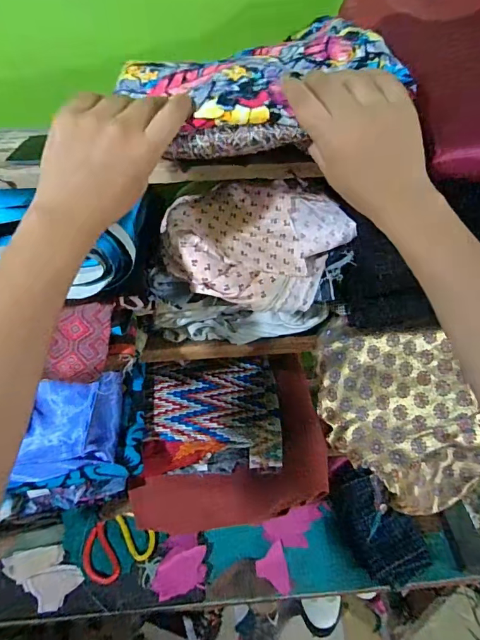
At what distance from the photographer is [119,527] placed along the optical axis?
77.4 cm

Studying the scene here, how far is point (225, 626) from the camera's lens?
1.126m

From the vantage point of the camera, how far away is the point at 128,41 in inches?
31.27

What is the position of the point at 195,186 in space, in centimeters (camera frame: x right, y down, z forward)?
(-6.1, -18.4, 56.9)

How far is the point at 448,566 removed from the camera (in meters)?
0.741

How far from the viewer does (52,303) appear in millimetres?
270

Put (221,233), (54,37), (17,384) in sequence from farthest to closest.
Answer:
(54,37)
(221,233)
(17,384)

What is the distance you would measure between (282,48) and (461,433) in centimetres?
41.9

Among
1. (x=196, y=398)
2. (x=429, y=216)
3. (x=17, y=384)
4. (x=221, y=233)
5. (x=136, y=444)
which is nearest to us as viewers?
(x=17, y=384)

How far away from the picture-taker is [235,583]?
73.8 cm

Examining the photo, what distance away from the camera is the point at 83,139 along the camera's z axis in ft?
0.903

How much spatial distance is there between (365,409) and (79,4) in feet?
2.732

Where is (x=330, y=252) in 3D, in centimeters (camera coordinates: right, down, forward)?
(9.5, -7.1, 43.4)

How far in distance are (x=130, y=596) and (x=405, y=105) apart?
81.2 cm

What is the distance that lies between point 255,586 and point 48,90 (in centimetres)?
97.6

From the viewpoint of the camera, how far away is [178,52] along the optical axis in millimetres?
824

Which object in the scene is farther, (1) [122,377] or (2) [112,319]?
(1) [122,377]

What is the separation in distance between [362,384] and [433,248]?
19.3 cm

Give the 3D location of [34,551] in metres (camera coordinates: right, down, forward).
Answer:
(-0.371, 0.419, 0.744)

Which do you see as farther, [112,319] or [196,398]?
[196,398]

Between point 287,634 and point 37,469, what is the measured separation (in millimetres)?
975

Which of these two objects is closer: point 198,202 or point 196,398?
point 198,202

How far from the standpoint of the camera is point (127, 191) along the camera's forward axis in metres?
0.296
